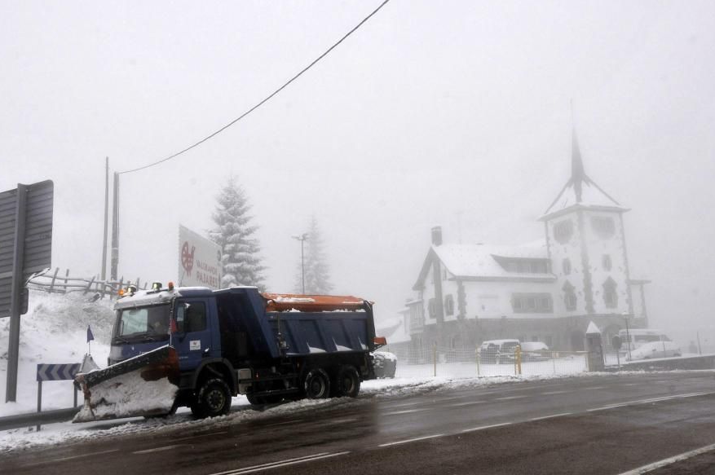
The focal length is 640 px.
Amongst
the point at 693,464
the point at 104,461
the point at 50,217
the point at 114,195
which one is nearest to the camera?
the point at 693,464

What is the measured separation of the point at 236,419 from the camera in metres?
14.4

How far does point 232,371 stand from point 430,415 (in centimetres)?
515

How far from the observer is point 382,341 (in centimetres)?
1972

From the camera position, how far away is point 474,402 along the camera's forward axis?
15665mm

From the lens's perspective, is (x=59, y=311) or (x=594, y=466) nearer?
(x=594, y=466)

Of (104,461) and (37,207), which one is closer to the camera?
(104,461)

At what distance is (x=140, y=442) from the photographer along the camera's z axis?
1142 centimetres

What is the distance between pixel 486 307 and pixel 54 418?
47.0 meters

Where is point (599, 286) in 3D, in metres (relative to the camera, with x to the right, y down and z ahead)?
(23.21, 4.69, 61.24)

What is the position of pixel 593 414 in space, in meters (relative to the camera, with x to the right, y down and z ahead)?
(4.32, 3.24, 11.72)

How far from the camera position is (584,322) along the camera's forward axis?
60.6m

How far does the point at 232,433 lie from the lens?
11.8m

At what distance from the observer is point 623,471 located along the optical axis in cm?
675

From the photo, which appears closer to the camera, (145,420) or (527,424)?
(527,424)

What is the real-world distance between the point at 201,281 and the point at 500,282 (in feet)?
125

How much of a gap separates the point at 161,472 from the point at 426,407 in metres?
7.88

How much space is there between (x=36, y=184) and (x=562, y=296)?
53.9 m

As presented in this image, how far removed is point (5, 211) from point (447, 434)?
1468 cm

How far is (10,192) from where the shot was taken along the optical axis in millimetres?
18308

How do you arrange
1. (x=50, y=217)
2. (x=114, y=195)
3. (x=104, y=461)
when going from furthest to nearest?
(x=114, y=195) > (x=50, y=217) > (x=104, y=461)

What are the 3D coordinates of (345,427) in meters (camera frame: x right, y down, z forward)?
(-0.22, 3.39, 11.44)

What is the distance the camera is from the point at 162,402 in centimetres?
1352
